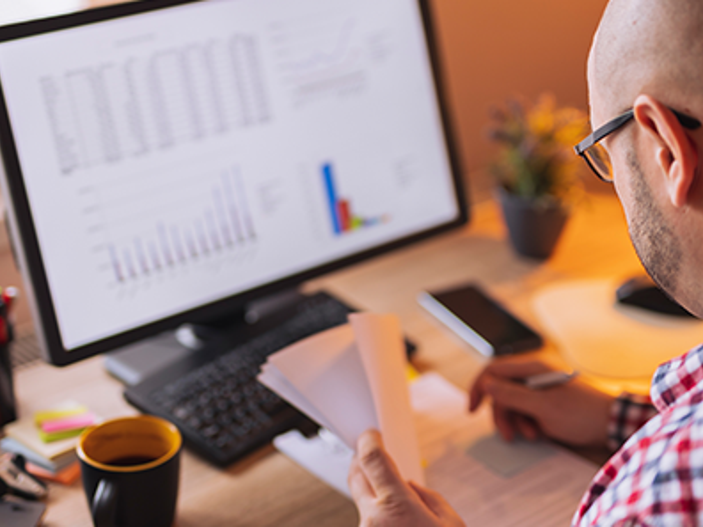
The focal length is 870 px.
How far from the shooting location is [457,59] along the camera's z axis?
1.68 m

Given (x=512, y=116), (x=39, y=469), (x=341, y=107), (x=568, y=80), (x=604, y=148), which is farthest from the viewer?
(x=568, y=80)

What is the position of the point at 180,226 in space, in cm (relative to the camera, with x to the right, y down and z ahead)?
(-20, -4, 100)

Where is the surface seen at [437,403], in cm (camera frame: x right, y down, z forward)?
(10, 17, 105)

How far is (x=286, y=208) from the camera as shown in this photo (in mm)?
1086

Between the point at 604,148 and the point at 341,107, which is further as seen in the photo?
the point at 341,107

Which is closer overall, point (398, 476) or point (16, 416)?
point (398, 476)

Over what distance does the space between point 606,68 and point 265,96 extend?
48cm

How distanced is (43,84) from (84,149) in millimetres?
78

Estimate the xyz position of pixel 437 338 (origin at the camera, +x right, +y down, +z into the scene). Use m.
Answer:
(0.12, 0.10, 1.19)

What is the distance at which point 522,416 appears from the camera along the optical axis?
99cm

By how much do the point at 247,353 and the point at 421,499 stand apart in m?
0.37

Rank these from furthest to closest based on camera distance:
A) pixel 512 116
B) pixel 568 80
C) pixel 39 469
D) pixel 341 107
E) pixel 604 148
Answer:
1. pixel 568 80
2. pixel 512 116
3. pixel 341 107
4. pixel 39 469
5. pixel 604 148

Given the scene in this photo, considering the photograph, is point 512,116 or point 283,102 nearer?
point 283,102

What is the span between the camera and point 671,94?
0.63 m

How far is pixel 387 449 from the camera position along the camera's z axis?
2.77ft

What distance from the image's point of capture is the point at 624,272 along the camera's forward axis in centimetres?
136

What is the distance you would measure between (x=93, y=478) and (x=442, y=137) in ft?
2.25

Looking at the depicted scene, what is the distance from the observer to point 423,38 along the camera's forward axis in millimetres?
1188

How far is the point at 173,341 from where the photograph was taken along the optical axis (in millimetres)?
1152

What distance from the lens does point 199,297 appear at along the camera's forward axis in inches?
40.8

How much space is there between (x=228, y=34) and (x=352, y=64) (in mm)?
179

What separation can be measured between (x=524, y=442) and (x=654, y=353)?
26 cm
